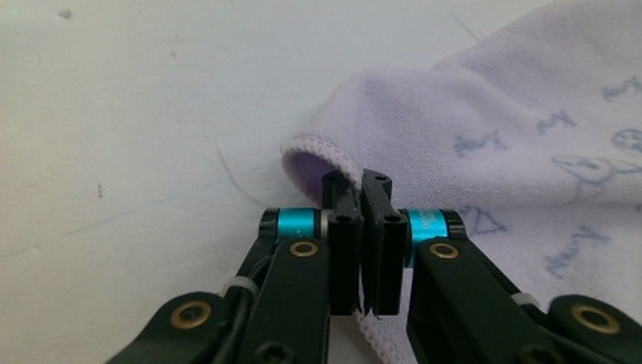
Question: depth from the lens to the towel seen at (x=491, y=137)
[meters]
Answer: 0.129

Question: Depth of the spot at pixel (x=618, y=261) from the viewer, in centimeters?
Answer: 10.4

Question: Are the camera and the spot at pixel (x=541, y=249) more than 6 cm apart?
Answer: Yes

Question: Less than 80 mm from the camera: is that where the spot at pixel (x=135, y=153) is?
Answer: No

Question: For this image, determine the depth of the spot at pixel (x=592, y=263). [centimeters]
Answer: 10.2

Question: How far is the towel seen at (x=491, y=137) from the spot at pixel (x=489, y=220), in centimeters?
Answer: 3.8

